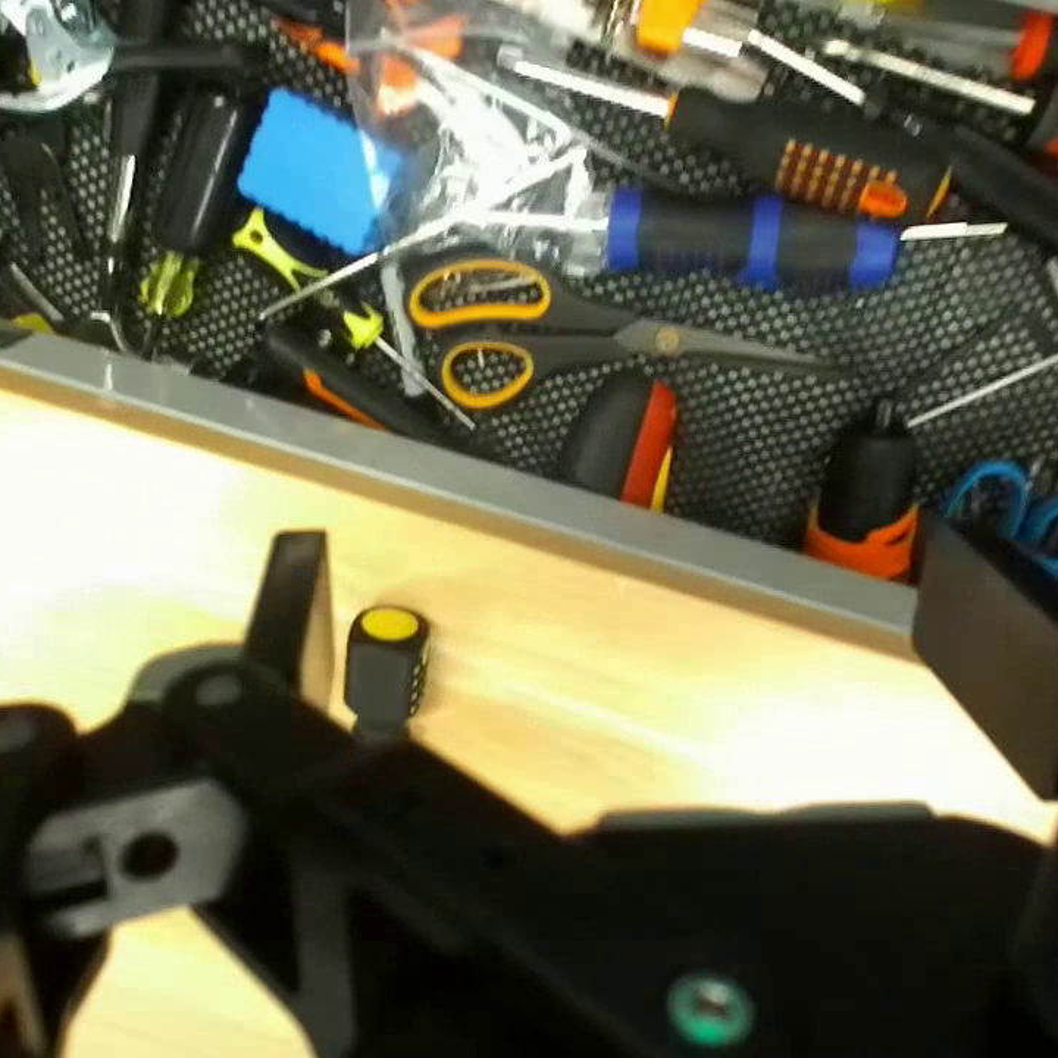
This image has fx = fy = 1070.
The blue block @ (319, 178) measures 63 mm across.
